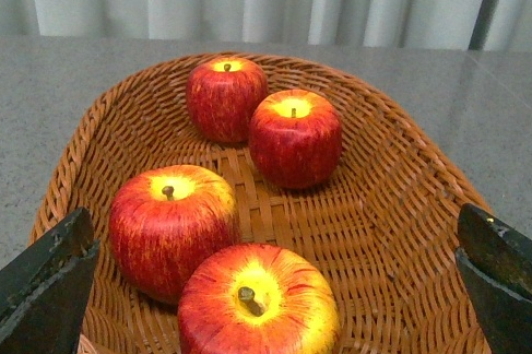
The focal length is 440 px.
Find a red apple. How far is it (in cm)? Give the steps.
Location: (226, 86)
Endpoints: (226, 57), (226, 142)
Apparent span = 142 − 57 = 85 px
True span ≈ 7.3 cm
Distance from the camera = focal length × true span ÷ apparent span = 440 × 7.3 ÷ 85 = 37.8 cm
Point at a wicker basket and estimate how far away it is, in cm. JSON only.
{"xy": [377, 228], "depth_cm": 29.4}
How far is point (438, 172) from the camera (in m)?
0.27
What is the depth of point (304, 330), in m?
0.16
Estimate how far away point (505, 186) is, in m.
0.36
